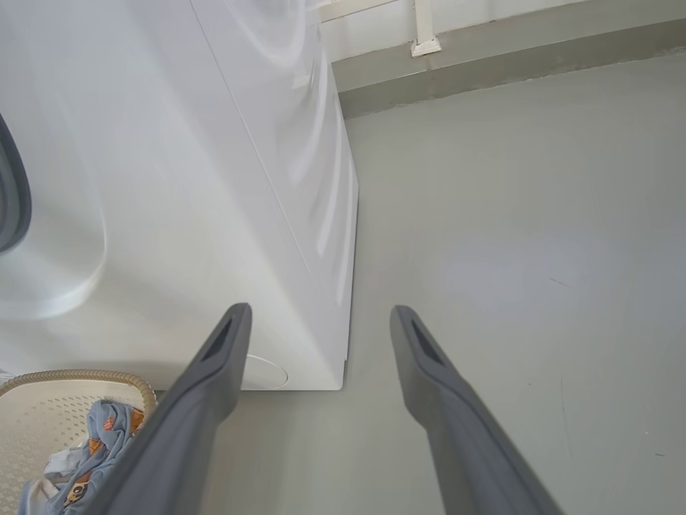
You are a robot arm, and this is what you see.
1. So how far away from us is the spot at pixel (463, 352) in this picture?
435 mm.
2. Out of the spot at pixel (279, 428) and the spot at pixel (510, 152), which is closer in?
The spot at pixel (279, 428).
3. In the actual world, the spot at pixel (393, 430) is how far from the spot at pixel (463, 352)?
124 mm.
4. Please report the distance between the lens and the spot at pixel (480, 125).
744 mm.
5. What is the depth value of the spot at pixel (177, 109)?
165 mm.
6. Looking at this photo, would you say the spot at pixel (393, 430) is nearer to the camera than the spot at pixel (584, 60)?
Yes.
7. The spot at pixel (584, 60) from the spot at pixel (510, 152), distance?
335 mm.
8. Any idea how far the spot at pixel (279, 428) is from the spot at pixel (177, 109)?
381 mm.
